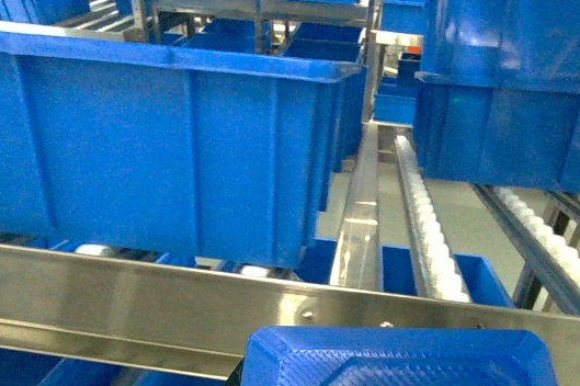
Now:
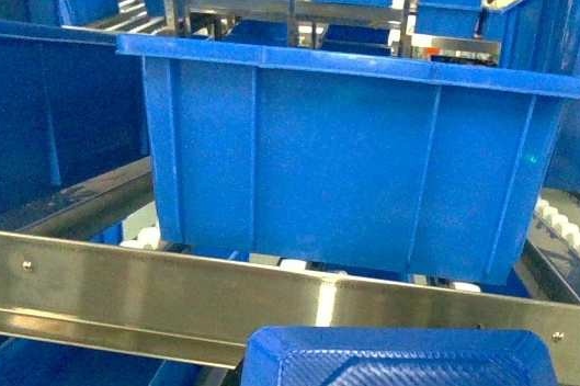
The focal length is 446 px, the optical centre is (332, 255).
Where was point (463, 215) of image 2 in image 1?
[237, 200]
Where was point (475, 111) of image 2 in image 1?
[223, 95]
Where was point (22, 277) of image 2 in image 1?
out of view
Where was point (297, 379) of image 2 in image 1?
moved
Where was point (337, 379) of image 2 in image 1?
moved
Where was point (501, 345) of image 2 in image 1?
on the gripper
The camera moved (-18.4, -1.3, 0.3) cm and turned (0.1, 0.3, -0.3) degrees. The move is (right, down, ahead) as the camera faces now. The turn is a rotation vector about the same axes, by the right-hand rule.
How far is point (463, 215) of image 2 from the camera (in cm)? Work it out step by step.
In image 1: (237, 200)
Lens distortion: small
Without the rotation = (237, 200) rotated by (-0.1, -0.3, 0.3) degrees = (235, 200)
Shift in x = 235 − 463 = -228 px
Pixels from centre = 235 − 332 = -97 px
Depth = (focal length × move right − pixels from centre × move ahead) / shift = (446 × (-18.4) − (-97) × 0.3) / (-228) = (-8206.4 − (-29.1)) / (-228) = -8177.3 / (-228) = 35.9 cm
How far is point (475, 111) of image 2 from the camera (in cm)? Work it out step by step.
In image 1: (223, 95)
Lens distortion: small
Without the rotation = (223, 95) rotated by (-0.1, -0.3, 0.3) degrees = (221, 95)
Shift in x = 221 − 475 = -254 px
Pixels from centre = 221 − 332 = -111 px
Depth = (focal length × move right − pixels from centre × move ahead) / shift = (446 × (-18.4) − (-111) × 0.3) / (-254) = (-8206.4 − (-33.3)) / (-254) = -8173.1 / (-254) = 32.2 cm
